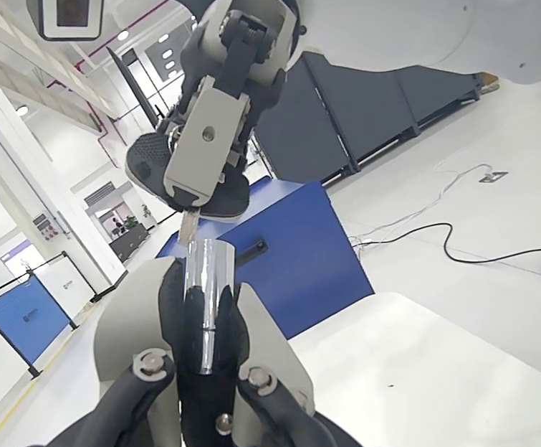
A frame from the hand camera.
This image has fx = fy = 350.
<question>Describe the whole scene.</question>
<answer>A gripper with black and light-grey parts holds a shiny silver cylinder upright, while a second robotic gripper above holds a thin tan piece close to its top. Behind them are a blue box-like unit with a dark handle, large dark grey panels and a pale floor with cables on it. The setting is a bright, white-walled indoor space with lights overhead, seen at a tilt.</answer>
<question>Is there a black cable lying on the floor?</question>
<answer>Yes, there is.</answer>
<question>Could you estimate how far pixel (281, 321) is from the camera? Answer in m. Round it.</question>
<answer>0.7 m.</answer>
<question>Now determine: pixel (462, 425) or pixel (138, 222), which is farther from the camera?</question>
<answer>Pixel (138, 222).</answer>
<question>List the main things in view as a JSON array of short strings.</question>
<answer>["shiny silver cylinder", "lower gripper", "upper robotic gripper", "thin tan piece", "blue box-like unit", "dark grey panels", "white surface", "black cable", "ceiling lights"]</answer>
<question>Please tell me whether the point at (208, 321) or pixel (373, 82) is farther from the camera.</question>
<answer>Pixel (373, 82).</answer>
